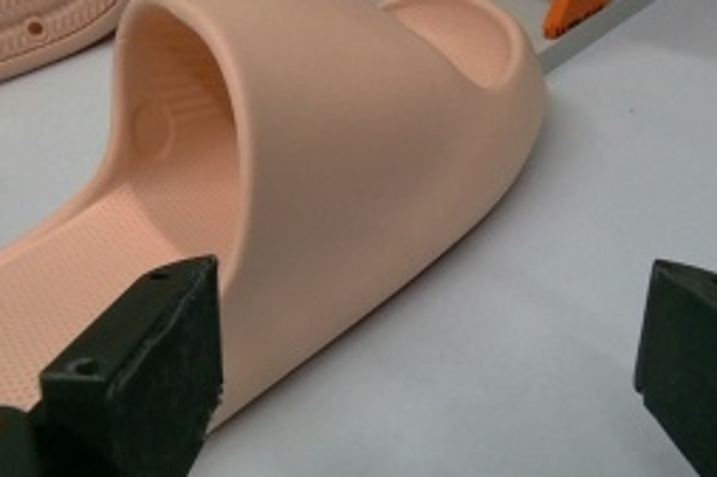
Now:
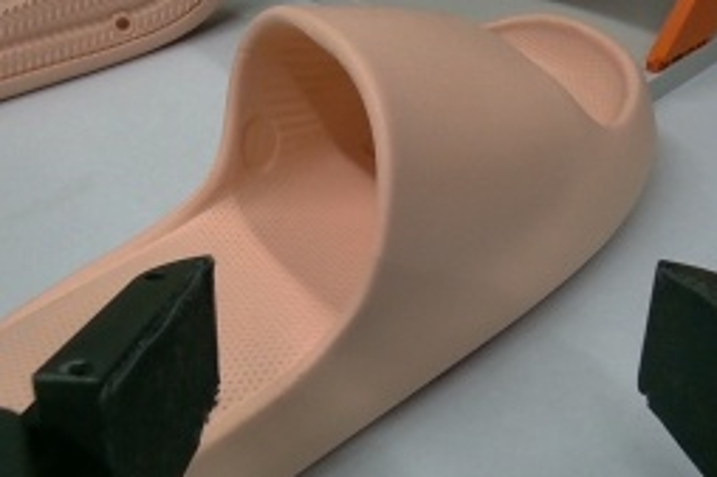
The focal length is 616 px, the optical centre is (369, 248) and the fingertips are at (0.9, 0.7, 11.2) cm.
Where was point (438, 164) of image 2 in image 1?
[303, 134]
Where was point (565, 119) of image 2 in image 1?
[443, 84]
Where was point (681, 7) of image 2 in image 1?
out of view
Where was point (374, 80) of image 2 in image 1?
[231, 53]
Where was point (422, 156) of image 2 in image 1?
[284, 127]
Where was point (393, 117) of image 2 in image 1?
[251, 88]
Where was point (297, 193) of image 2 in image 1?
[194, 177]
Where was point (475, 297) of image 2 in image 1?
[365, 260]
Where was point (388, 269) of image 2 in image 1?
[256, 238]
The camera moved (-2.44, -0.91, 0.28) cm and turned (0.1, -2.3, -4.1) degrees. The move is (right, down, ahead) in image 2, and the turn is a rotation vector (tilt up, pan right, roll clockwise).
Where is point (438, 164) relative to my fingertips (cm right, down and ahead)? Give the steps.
Same point in image 1: (303, 134)
Lens distortion: small
Without the rotation = (303, 134) rotated by (-0.1, 2.3, 4.1) degrees = (336, 132)
Shift in x = 336 - 438 = -102 px
Pixels from centre = 336 - 369 = -33 px
Depth = (focal length · move right - pixels from centre · move ahead) / shift = (616 · (-2.44) - (-33) · 0.28) / (-102) = (-1503.04 - (-9.24)) / (-102) = -1493.8 / (-102) = 14.6 cm
Right of the camera = (x - centre x) · depth / focal length = (438 - 369) · 14.6 / 616 = 1.6 cm
Down from the camera = (y - centre y) · depth / focal length = (164 - 248) · 14.6 / 616 = -2.0 cm
From the fingertips = (right, down, depth) - fingertips = (1.6, -2.0, 14.6) - (0.9, 0.7, 11.2) = (0.7, -2.7, 3.4) cm
Would the fingertips close on that exact spot? no
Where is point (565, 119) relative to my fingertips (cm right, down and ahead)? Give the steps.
Same point in image 1: (443, 84)
Lens distortion: small
Without the rotation = (443, 84) rotated by (-0.1, 2.3, 4.1) degrees = (480, 91)
Shift in x = 480 - 565 = -85 px
Pixels from centre = 480 - 369 = 111 px
Depth = (focal length · move right - pixels from centre · move ahead) / shift = (616 · (-2.44) - 111 · 0.28) / (-85) = (-1503.04 - 31.08) / (-85) = -1534.12 / (-85) = 18.0 cm
Right of the camera = (x - centre x) · depth / focal length = (565 - 369) · 18.0 / 616 = 5.7 cm
Down from the camera = (y - centre y) · depth / focal length = (119 - 248) · 18.0 / 616 = -3.8 cm
From the fingertips = (right, down, depth) - fingertips = (5.7, -3.8, 18.0) - (0.9, 0.7, 11.2) = (4.8, -4.5, 6.8) cm
Would the fingertips close on that exact spot? no
